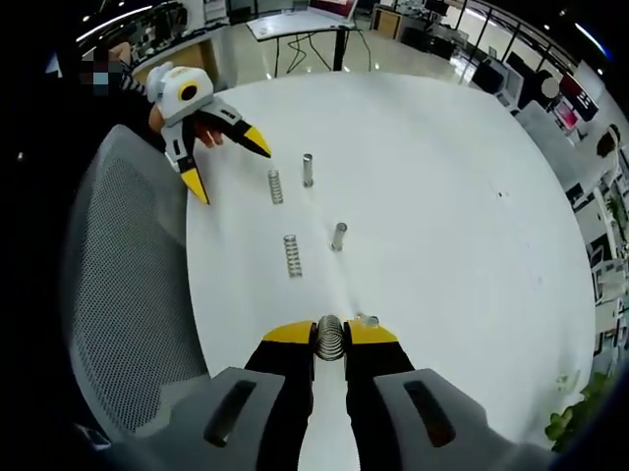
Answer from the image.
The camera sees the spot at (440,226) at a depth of 28.6 cm.
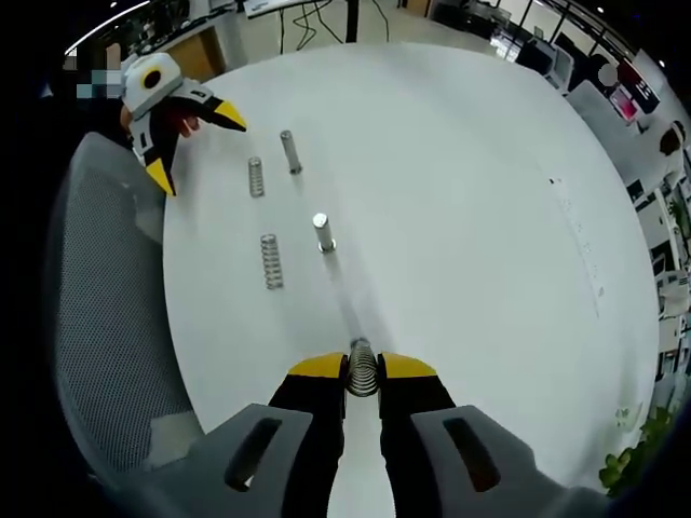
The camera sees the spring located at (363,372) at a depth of 10.6 cm.
